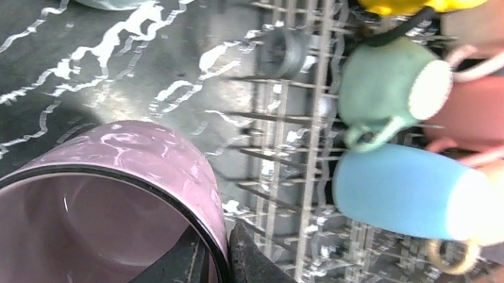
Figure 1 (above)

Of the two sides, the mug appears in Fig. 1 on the right.
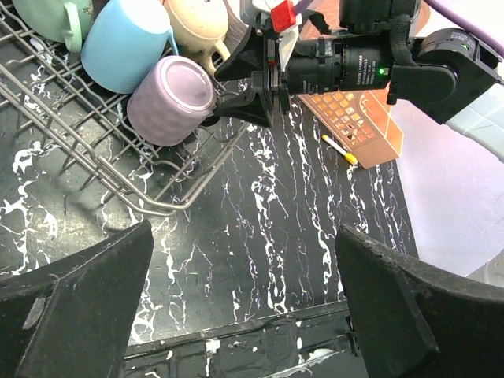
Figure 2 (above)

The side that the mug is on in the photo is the left.
